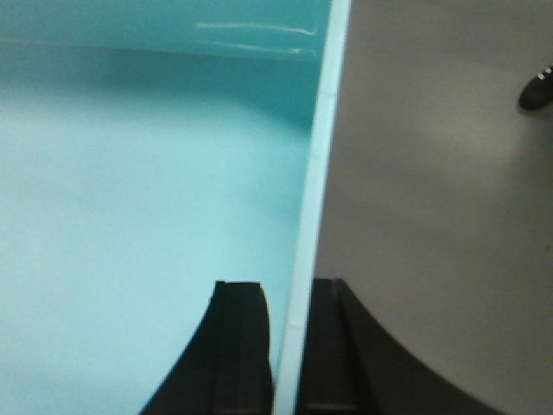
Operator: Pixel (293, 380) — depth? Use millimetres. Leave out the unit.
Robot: 81
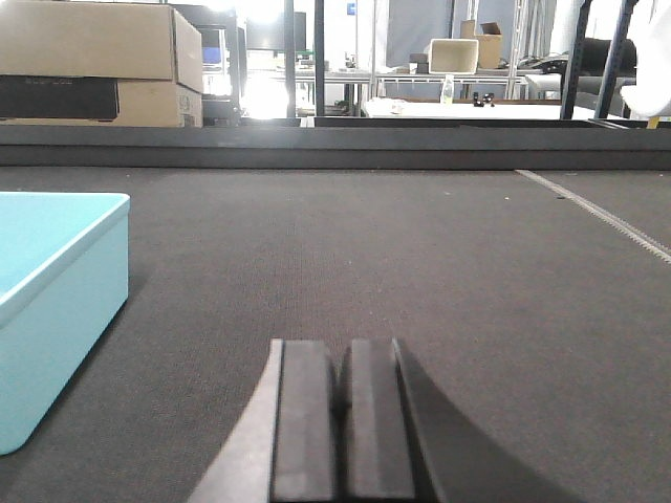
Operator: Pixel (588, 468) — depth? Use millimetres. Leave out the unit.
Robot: 306
